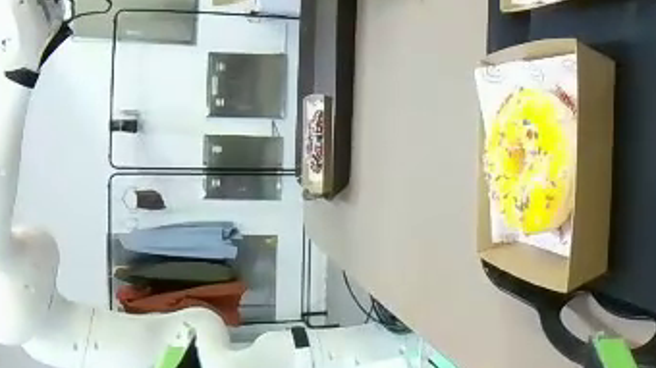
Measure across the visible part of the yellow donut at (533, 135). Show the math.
Physical span ≈ 8.7 cm
Edge pixels: (530, 89), (530, 232)
Apparent span = 232 - 89 = 143 px
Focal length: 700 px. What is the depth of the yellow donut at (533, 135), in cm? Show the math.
Distance from the camera = focal length * physical span / apparent span = 700 * 8.7 / 143 = 42.6 cm
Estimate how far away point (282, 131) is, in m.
4.46
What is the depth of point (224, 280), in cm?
425.0
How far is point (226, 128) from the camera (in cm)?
433.2
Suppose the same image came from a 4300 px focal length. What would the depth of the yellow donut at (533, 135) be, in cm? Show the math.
Distance from the camera = focal length * physical span / apparent span = 4300 * 8.7 / 143 = 261.6 cm
